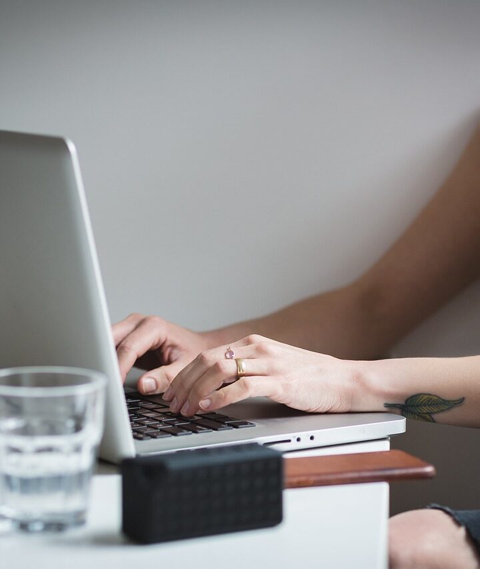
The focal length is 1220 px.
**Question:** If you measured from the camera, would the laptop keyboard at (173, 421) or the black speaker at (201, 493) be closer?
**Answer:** the black speaker

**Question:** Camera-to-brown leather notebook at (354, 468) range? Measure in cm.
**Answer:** 95.9 centimeters

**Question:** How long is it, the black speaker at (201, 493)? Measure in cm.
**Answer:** 11.4 centimeters

